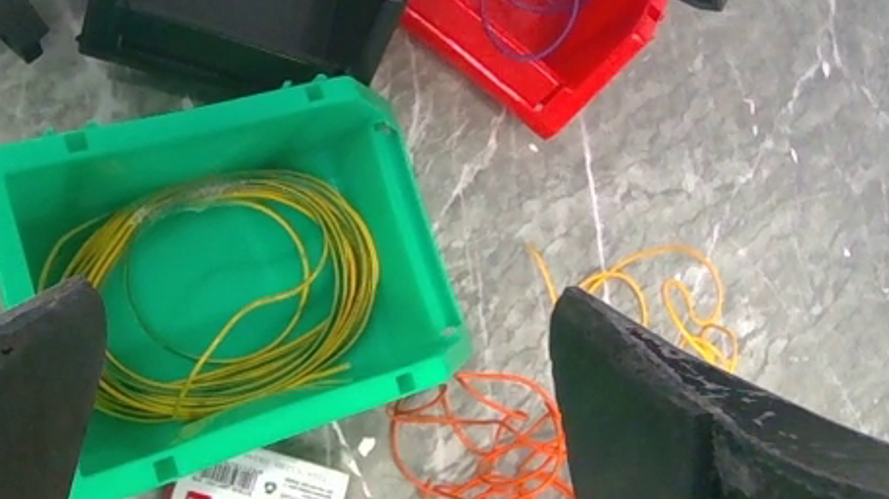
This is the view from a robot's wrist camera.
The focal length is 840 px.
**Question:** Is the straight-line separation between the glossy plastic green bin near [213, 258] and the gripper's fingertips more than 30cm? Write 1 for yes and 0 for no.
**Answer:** 0

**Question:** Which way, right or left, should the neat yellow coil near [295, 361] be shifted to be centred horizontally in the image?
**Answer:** Right.

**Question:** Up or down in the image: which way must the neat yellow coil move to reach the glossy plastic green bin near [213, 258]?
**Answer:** Up.

